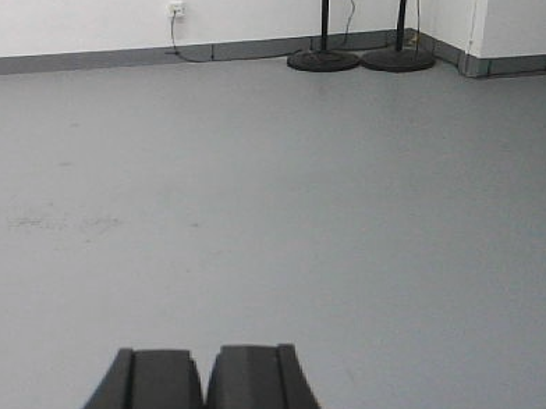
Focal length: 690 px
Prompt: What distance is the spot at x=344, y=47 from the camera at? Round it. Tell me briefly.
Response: The depth at the spot at x=344, y=47 is 4.1 m.

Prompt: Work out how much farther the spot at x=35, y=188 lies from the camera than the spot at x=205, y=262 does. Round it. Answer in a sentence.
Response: Along the optical axis, the spot at x=35, y=188 is offset behind the spot at x=205, y=262 by 0.4 m.

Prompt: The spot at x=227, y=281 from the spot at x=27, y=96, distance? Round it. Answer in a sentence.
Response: Going straight from the spot at x=227, y=281 to the spot at x=27, y=96 covers 2.0 m.

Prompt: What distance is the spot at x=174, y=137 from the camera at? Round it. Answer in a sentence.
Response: The estimated depth of the spot at x=174, y=137 from the camera is 2.8 m.

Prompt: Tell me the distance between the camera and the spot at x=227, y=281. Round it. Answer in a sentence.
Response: The estimated depth of the spot at x=227, y=281 from the camera is 1.8 m.

